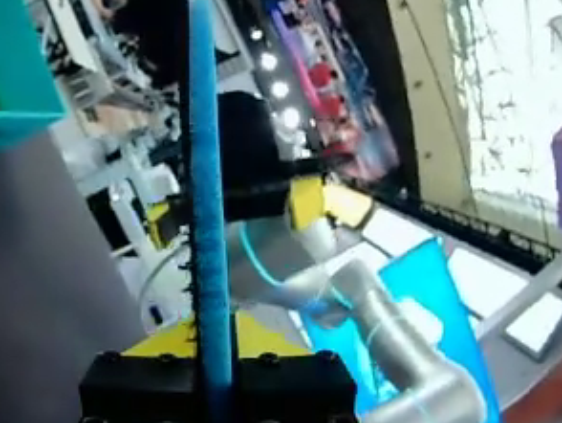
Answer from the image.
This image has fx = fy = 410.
camera to the point at (385, 123) distance pls
(in m) Digits only.
6.58

Tell me how far into the scene the point at (335, 58) sits, measured from the camera. (in m) Digits only.
6.21

Any idea how far the point at (371, 29) is from the point at (547, 200) (m)? Digits only.
3.70

depth from camera for the point at (440, 113)
(in m) Digits only.
5.76

Is it the point at (318, 131) or the point at (35, 217) that's farther from the camera?
point at (318, 131)

Work out how far the point at (547, 200) is from the camera's viewpoint. (in m) Digits only.
4.63

Say how far the point at (318, 131) is from the point at (335, 58). (in m) Digits only.
1.23

